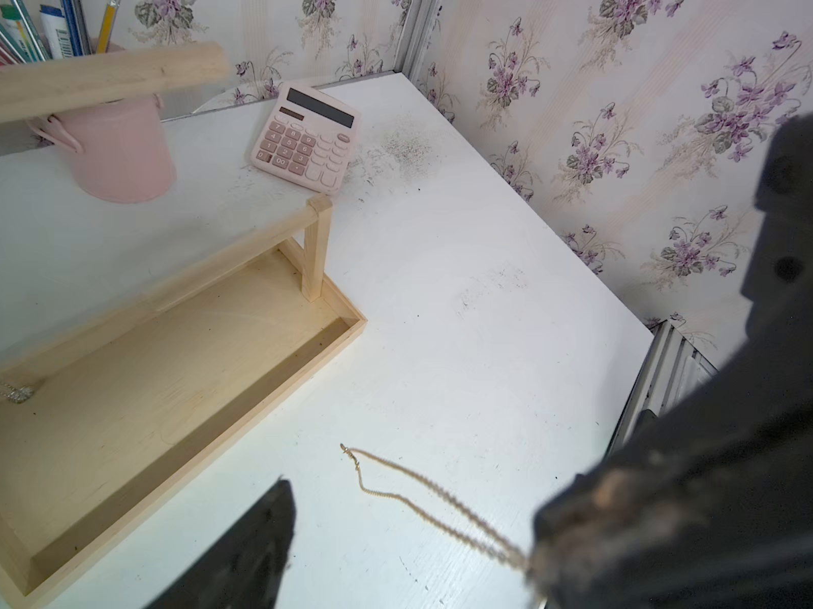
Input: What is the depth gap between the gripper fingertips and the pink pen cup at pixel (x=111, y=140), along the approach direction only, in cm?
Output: 28.7 cm.
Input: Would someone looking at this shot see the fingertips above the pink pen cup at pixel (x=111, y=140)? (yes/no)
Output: No.
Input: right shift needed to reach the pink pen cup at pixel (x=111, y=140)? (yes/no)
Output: No.
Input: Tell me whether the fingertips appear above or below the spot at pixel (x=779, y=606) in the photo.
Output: Above.
